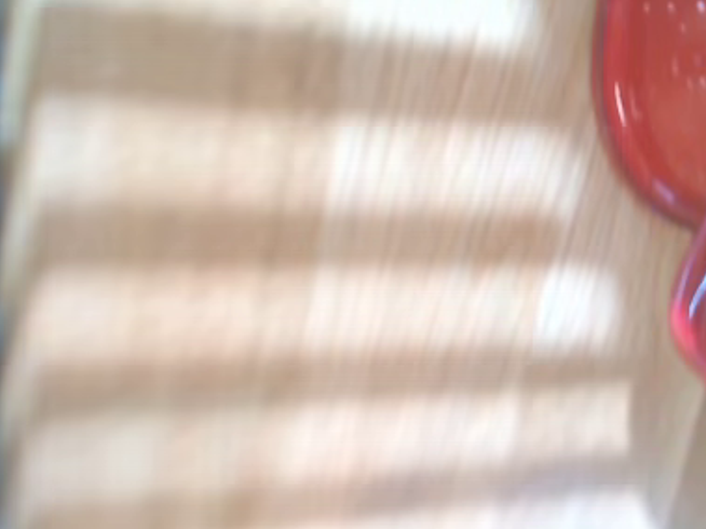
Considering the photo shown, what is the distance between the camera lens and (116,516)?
0.198 meters

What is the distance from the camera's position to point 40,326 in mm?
181

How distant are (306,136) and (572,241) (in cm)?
6.4

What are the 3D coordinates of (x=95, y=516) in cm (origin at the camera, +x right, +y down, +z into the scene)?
(-4.6, 4.5, 19.7)

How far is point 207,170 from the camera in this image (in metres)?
0.183

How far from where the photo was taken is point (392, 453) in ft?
0.726

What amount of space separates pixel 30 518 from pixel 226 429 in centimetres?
3.8

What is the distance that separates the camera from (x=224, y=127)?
182 millimetres

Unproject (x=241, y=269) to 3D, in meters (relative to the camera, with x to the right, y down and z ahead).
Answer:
(-0.019, 0.001, 0.192)

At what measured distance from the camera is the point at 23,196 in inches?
6.94

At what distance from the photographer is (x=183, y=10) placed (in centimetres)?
17.2

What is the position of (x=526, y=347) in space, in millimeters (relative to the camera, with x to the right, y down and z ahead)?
(35, 17, 227)

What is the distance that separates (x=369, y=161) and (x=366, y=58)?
18mm

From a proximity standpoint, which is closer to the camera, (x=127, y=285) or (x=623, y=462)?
(x=127, y=285)

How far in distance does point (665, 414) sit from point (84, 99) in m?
0.151

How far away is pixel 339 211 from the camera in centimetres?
19.7

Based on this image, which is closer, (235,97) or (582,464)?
(235,97)

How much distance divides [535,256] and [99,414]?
8.9 centimetres

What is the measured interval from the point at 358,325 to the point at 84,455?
55 mm

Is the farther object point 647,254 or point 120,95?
point 647,254

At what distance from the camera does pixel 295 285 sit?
0.198m
